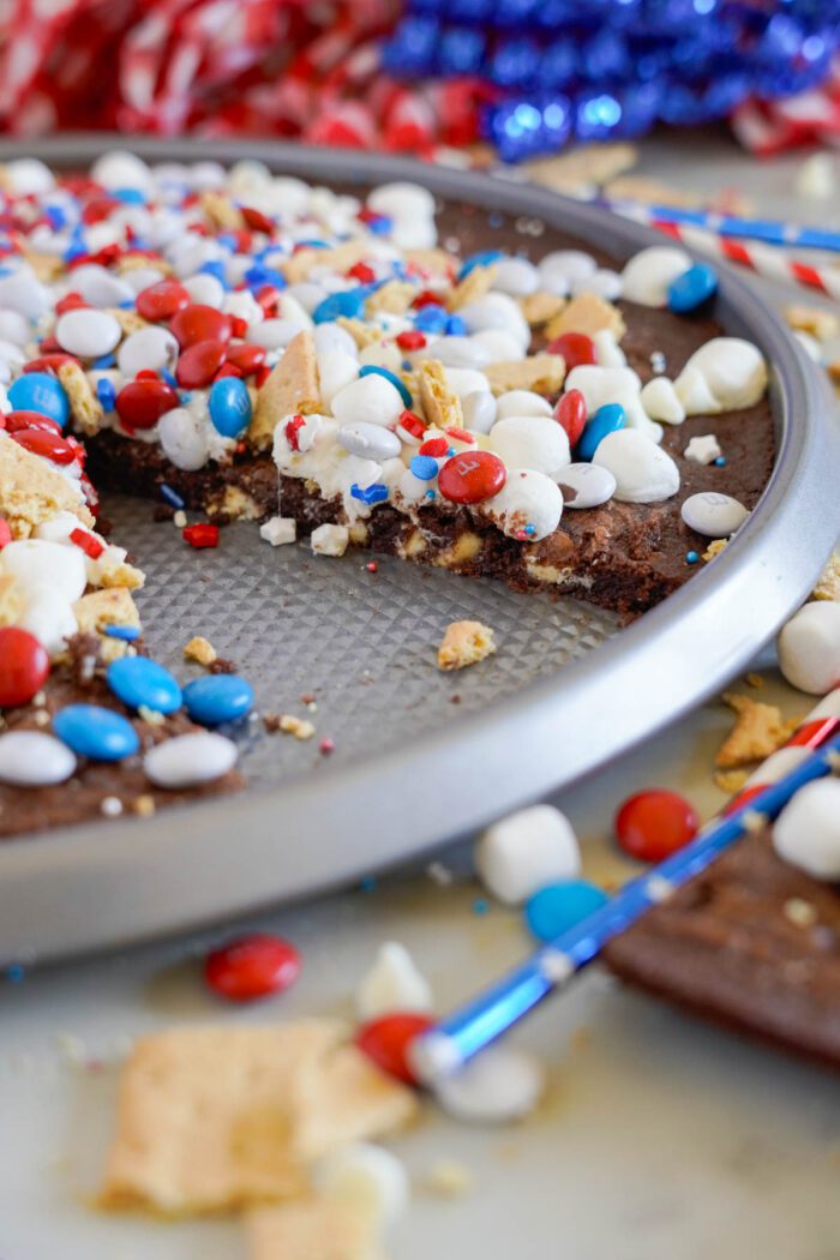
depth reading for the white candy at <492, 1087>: 276 mm.
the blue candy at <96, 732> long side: 13 mm.
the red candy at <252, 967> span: 13 mm.
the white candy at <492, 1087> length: 14 mm.
